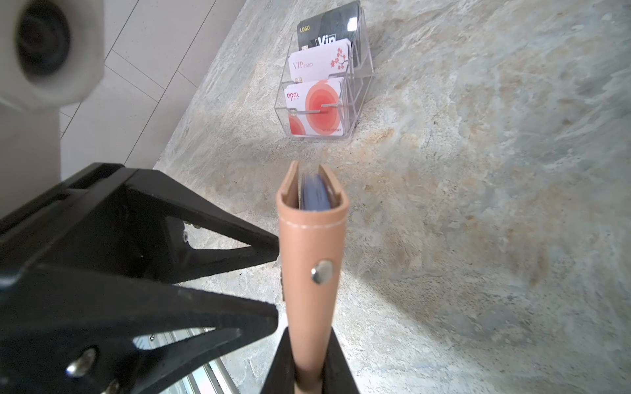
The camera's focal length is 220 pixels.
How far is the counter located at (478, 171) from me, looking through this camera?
About 19.3 cm from the camera.
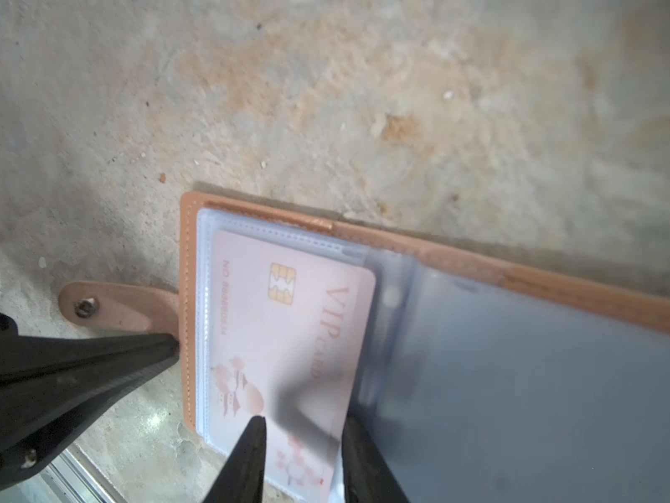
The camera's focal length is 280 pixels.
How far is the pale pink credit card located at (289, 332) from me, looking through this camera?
About 9.5 cm from the camera.
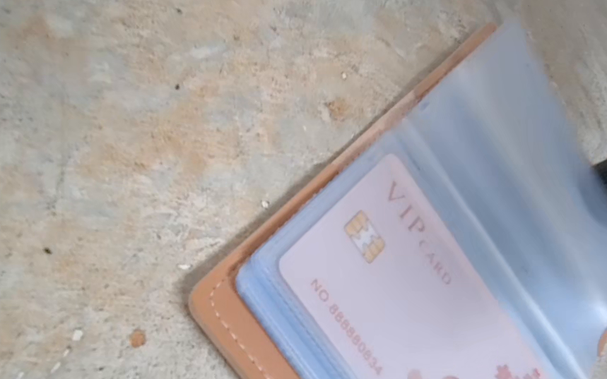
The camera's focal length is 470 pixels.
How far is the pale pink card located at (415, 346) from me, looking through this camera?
About 12.3 cm from the camera.
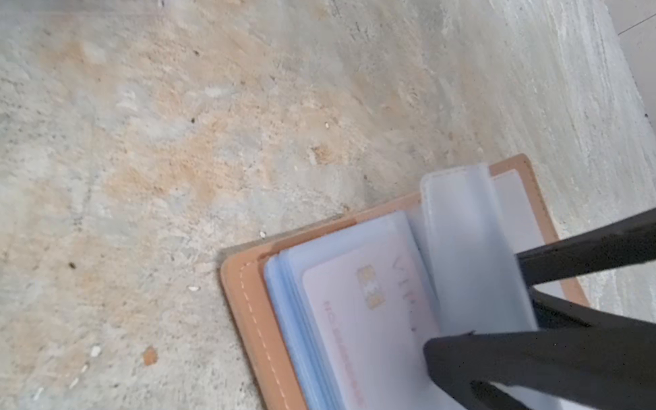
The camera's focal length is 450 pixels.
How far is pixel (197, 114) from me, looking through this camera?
About 11.9 cm from the camera.
